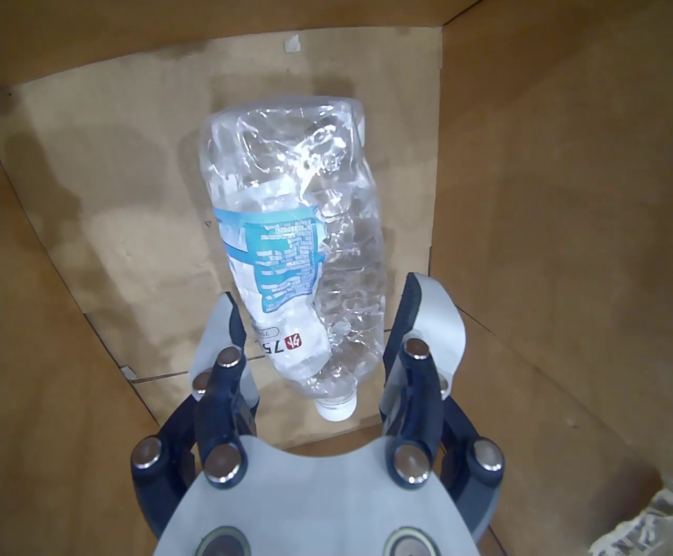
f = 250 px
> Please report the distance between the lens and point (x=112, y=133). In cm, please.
12.2
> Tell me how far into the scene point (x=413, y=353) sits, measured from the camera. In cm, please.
8.0
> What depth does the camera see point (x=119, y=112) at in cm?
11.9
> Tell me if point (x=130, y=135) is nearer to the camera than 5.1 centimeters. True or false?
False
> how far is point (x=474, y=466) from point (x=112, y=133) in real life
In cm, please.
20.6
